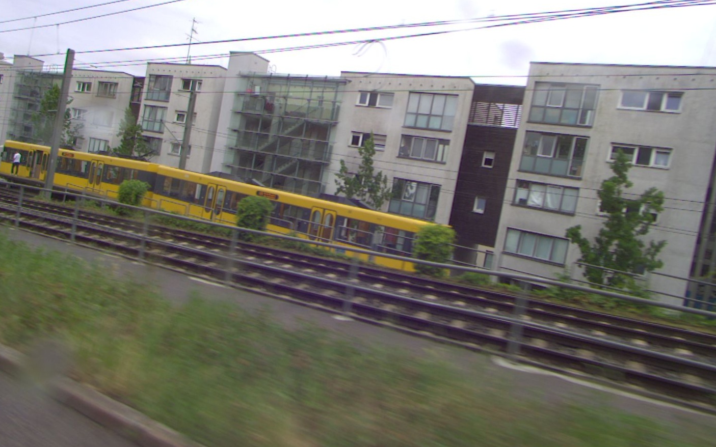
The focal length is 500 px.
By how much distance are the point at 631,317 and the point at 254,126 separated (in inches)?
1313

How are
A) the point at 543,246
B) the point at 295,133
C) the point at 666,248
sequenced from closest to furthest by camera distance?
the point at 666,248
the point at 543,246
the point at 295,133

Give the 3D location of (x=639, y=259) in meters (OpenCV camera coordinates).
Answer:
(13.02, 1.59, 23.82)

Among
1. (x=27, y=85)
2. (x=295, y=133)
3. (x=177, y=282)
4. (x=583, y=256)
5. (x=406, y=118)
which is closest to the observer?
(x=177, y=282)

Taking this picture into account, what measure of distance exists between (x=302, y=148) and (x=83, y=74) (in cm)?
2967

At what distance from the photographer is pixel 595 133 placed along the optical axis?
2708 cm

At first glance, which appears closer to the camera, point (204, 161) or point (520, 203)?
point (520, 203)

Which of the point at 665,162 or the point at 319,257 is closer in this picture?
the point at 319,257

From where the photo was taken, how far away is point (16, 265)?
5.33m

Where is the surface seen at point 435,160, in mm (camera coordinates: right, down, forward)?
(4829, -3763, 31440)

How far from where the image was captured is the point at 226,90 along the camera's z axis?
39.4m

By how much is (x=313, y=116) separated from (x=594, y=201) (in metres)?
21.4

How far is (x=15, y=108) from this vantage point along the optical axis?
5505 cm

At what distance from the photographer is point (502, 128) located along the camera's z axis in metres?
30.6

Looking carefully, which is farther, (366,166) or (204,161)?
(204,161)

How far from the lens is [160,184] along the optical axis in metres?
29.8

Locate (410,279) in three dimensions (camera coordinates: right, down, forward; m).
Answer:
(1.37, 1.41, 13.12)

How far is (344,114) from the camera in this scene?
114ft

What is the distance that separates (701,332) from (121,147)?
1611 inches

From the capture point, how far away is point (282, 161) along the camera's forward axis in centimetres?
4068

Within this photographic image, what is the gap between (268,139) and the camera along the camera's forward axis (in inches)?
1630

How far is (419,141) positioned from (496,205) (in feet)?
20.2

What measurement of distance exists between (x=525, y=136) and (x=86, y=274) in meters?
26.7
